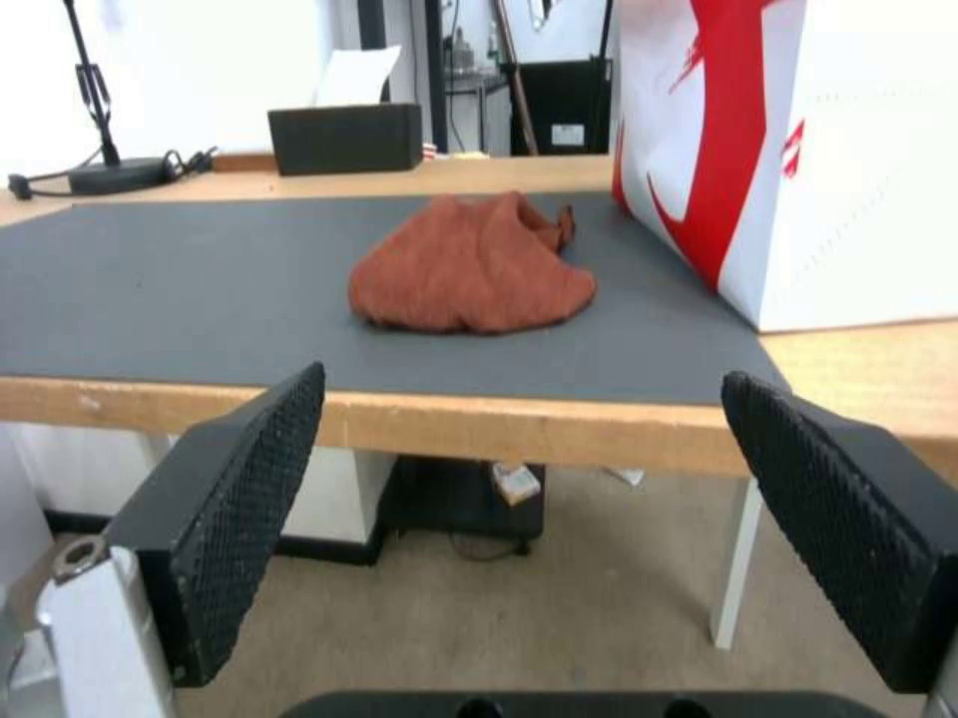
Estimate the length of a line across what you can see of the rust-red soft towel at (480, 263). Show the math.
Actual span ~ 13.2 cm
Opposite edges: (353, 271), (561, 259)
Apparent span = sqrt((561 - 353)**2 + (271 - 259)**2) = 208 px
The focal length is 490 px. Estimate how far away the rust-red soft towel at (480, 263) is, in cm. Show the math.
Distance from the camera = focal length * actual span / apparent span = 490 * 13.2 / 208 = 31.1 cm
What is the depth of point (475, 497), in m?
1.241
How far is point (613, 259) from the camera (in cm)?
39.2
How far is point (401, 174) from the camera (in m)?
0.778
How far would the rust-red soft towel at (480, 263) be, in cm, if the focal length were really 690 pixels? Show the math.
Distance from the camera = focal length * actual span / apparent span = 690 * 13.2 / 208 = 43.8 cm
